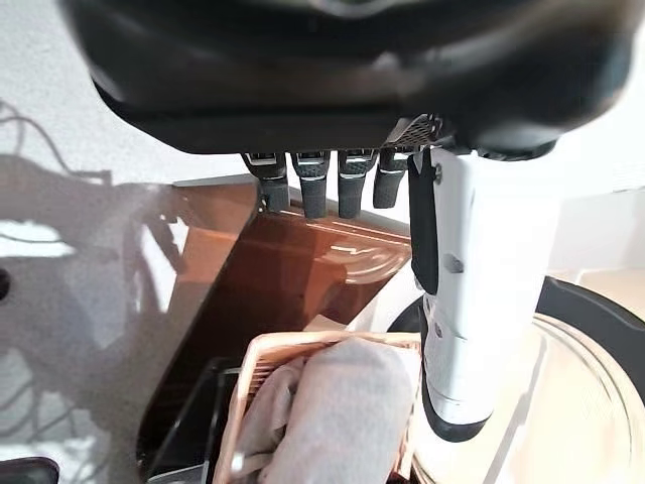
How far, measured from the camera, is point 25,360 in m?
0.428

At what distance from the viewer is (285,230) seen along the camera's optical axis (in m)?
0.341

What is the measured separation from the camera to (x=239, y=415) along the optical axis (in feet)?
0.882

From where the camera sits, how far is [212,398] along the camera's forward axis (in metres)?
0.332

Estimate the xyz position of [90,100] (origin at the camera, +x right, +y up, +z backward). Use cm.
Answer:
(-36.4, 20.9, -49.0)

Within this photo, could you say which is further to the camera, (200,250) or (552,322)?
(200,250)

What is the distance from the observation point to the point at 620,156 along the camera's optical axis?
55.05 inches

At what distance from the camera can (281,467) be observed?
0.847 feet

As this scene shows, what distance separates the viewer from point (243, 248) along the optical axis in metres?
0.333

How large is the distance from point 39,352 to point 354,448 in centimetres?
44.8

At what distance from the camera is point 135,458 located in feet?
1.629

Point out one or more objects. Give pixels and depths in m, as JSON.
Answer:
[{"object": "box", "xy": [272, 272], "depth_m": 0.384}]

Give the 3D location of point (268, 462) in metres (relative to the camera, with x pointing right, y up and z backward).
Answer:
(-0.052, -0.192, -0.276)

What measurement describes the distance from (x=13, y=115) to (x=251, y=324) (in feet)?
1.412

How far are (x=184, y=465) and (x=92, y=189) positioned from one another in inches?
16.62

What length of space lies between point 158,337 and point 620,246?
51.73 inches
